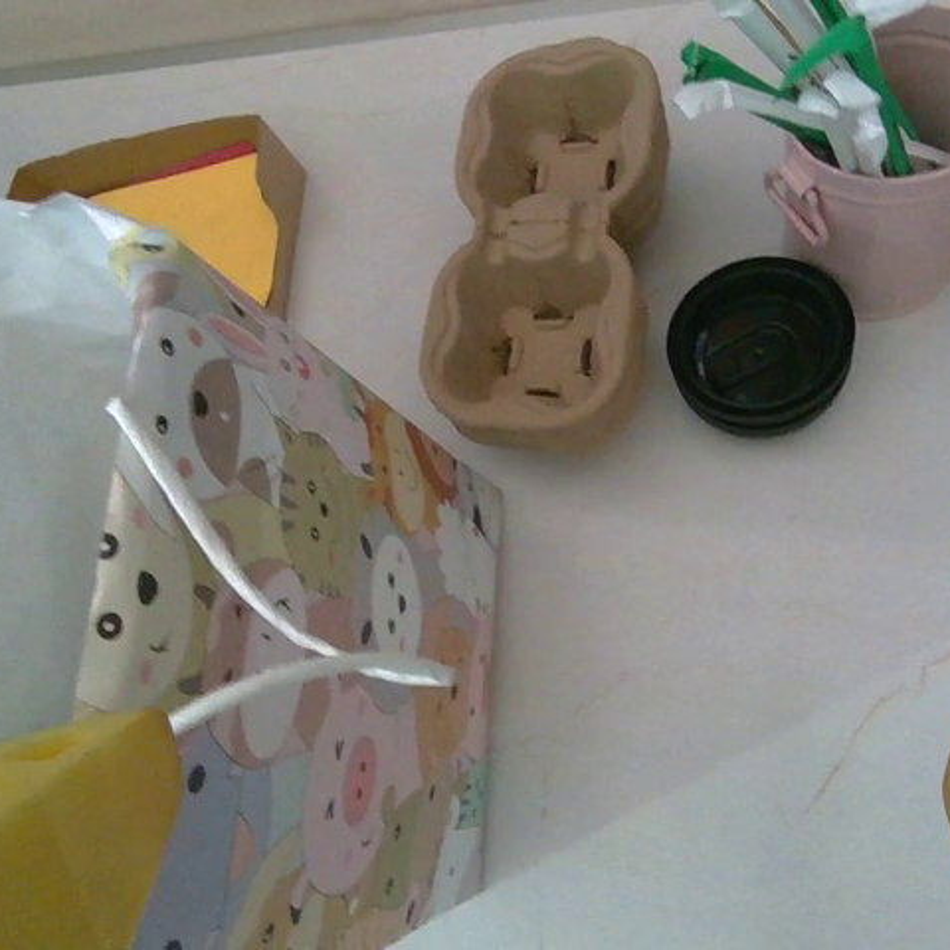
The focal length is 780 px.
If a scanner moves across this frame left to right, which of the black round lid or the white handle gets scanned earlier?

the white handle

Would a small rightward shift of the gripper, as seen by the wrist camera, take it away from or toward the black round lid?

toward

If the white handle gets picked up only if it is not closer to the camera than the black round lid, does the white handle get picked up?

no

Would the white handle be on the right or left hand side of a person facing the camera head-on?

right

